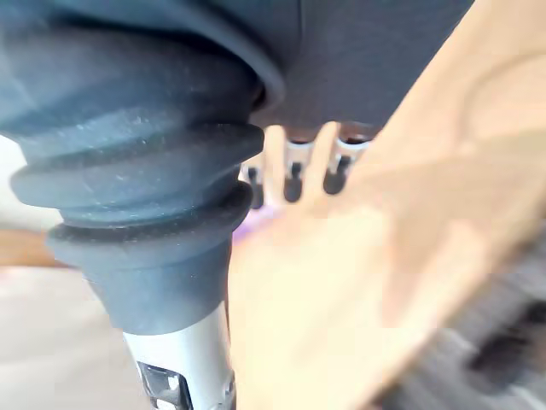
What depth would a depth sensor at the camera report for the point at (406,176) (cm)? Roughly is fine. Leave out the unit. Answer: 18
What's the straight distance from the point at (406,176) over to the point at (461,155) (cm)? Roughly is fine. Leave out the unit. Answer: 3
Estimate, in the real 3D scene, the distance from the point at (383,59) to the point at (227,240). Use cm. Roughly is fine. Leave out the unit. Answer: 6
Which is closest to the camera between the point at (227,240) and the point at (519,292)? Answer: point at (227,240)
